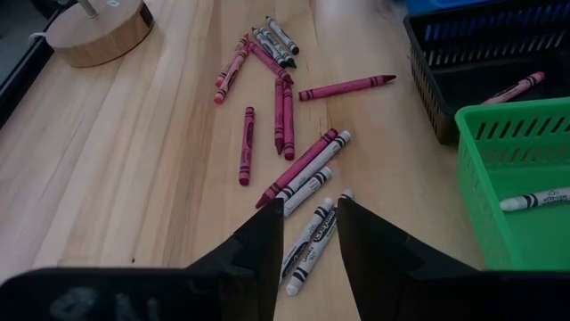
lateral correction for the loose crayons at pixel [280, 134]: left
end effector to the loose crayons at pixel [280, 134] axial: 14.8 centimeters
